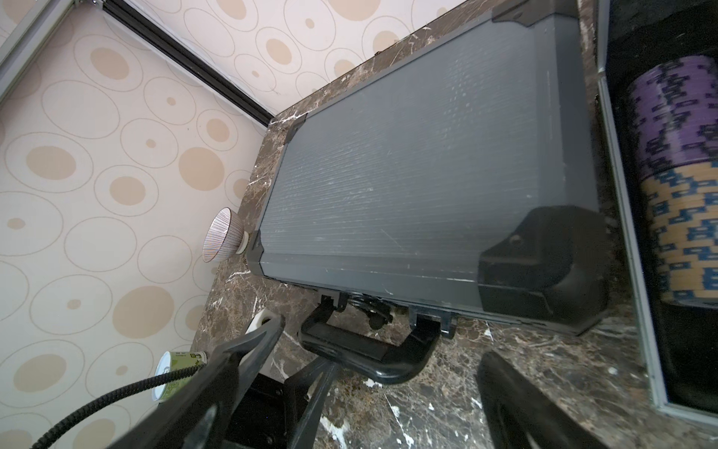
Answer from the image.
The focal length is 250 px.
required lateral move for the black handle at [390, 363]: Right
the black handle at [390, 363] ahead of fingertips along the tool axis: 4.7 centimeters
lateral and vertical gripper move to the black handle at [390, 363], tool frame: 2.1 centimeters right and 6.4 centimeters down
